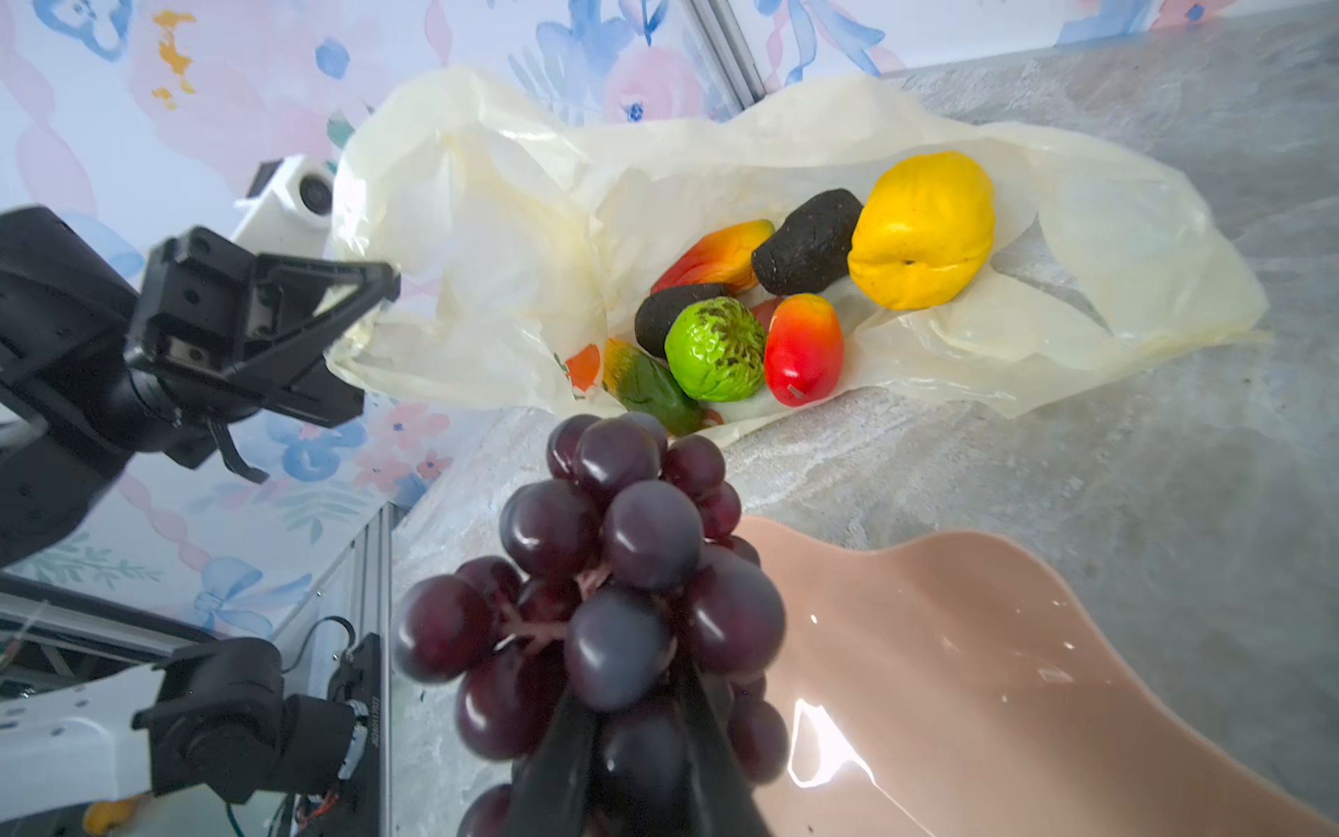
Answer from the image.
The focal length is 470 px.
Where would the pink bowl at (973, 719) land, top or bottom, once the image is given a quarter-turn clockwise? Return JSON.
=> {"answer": "bottom"}
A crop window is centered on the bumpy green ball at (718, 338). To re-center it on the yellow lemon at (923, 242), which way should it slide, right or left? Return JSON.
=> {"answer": "right"}
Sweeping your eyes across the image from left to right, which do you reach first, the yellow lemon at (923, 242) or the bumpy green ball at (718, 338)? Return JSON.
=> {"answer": "the bumpy green ball"}
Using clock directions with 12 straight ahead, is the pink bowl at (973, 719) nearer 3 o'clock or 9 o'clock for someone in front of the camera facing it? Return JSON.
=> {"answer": "9 o'clock"}
